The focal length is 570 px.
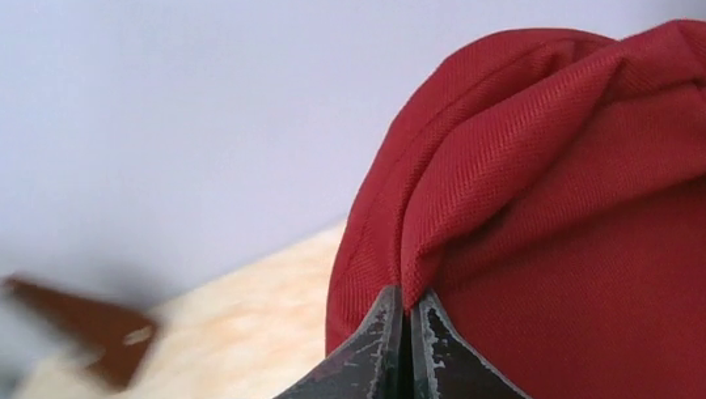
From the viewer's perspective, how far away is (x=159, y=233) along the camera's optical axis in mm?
804

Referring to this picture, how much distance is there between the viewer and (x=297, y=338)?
672mm

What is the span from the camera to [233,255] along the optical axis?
0.837m

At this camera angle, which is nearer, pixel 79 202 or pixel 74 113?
pixel 74 113

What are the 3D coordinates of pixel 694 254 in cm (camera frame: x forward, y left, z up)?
(17.7, -11.5, -1.8)

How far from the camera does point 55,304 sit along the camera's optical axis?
0.754 m

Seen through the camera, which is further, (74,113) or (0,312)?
(0,312)

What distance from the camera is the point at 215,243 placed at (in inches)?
32.38

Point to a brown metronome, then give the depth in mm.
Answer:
(85, 322), 773 mm

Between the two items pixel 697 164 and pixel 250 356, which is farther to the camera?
pixel 250 356

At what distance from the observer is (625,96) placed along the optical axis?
15.9 cm

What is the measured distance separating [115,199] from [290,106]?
27.1 centimetres

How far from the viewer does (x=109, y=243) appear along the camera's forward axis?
82.0 cm

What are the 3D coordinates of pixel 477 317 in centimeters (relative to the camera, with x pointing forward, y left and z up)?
(15.6, -3.5, -3.3)

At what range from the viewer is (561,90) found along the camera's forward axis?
0.144m

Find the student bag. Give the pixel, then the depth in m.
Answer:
(655, 292), 0.172 m

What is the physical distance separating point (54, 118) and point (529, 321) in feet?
2.122

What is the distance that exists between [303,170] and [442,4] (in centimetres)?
27.1
